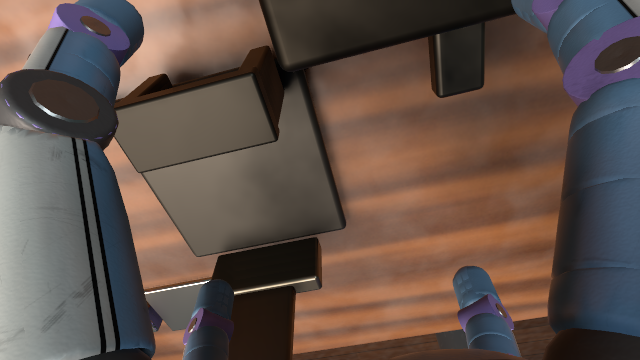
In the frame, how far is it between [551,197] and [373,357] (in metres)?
1.90

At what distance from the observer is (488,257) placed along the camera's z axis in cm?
33.1

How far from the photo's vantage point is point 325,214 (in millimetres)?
283

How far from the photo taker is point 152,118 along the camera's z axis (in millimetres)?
169

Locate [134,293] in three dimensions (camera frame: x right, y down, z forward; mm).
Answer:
(-32, 20, 60)

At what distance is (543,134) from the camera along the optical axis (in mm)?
257

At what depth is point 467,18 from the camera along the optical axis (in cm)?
15.1

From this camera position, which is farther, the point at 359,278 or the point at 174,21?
the point at 359,278

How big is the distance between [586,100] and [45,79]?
0.375 feet

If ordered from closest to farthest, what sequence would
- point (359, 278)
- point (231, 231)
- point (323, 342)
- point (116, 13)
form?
1. point (116, 13)
2. point (231, 231)
3. point (359, 278)
4. point (323, 342)

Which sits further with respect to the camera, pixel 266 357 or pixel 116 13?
pixel 266 357

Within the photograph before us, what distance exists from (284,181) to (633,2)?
21.4 cm

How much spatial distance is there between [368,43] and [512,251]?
0.27m

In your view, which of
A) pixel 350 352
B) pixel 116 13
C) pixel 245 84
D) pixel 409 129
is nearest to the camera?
pixel 116 13

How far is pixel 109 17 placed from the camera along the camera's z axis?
0.362ft

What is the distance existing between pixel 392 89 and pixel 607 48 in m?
0.17

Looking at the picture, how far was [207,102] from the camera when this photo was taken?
16.4cm

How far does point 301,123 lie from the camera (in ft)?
0.78

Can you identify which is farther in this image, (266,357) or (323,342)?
(323,342)

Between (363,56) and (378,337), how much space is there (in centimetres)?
32.3

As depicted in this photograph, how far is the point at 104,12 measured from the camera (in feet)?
0.36

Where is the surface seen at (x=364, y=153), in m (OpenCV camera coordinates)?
(0.034, -0.020, 0.265)

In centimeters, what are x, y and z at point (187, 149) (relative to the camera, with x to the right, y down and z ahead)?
(-6.8, -1.6, 17.9)
